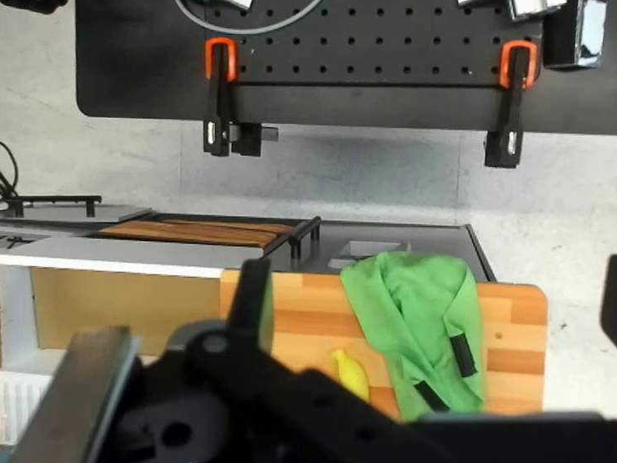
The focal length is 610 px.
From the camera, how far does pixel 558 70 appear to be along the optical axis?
20.51 inches

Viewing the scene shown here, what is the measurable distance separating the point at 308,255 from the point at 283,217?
392 mm

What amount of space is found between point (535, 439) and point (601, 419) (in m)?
0.014

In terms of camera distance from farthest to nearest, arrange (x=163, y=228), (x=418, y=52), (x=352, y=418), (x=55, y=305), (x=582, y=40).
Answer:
(x=163, y=228)
(x=55, y=305)
(x=418, y=52)
(x=582, y=40)
(x=352, y=418)

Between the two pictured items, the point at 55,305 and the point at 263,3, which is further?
the point at 55,305

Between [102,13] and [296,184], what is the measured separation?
2.415ft

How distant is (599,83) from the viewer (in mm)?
517

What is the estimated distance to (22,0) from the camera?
1.801ft

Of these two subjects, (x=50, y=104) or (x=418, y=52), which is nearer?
(x=418, y=52)

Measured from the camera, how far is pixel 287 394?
3.67 inches

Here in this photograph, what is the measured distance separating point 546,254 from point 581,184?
0.503 ft

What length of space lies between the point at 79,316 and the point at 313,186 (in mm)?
551

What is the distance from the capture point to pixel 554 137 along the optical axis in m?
1.180

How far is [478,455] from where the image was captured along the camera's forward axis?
0.287 feet

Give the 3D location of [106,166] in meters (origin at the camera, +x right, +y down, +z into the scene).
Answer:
(-0.453, -0.147, 1.393)

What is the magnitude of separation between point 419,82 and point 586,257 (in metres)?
0.827

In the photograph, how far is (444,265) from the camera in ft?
2.333

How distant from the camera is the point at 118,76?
23.89 inches

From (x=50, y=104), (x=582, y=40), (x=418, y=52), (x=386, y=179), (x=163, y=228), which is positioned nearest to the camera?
(x=582, y=40)

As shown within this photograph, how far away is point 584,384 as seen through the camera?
48.87 inches

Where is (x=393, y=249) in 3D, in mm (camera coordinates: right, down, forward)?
(138, 28, 981)

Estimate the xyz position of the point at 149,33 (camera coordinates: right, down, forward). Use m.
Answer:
(-0.153, -0.191, 0.592)

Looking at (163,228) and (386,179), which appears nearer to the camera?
(163,228)
